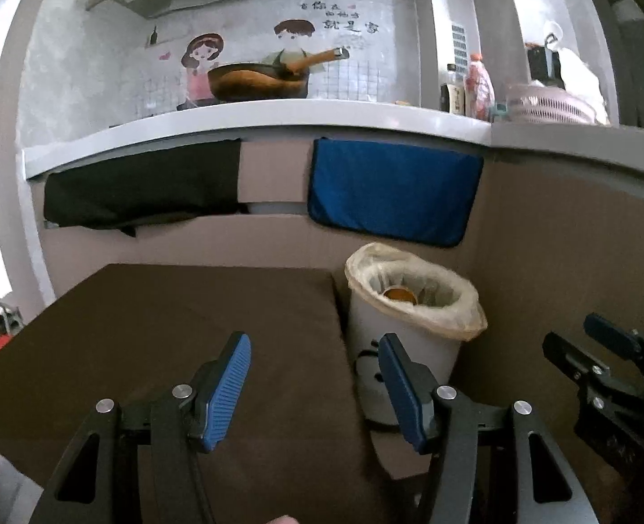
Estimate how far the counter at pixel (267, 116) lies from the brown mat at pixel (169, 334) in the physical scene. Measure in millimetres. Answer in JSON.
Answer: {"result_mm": 416}
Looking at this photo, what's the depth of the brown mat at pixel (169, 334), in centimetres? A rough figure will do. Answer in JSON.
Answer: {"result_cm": 35}
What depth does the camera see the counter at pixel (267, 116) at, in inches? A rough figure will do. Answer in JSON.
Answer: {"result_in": 18}
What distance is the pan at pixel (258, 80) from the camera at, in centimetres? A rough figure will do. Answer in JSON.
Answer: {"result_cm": 59}
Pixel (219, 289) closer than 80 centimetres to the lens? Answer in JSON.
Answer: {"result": true}
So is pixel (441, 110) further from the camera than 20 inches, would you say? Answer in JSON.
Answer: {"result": true}
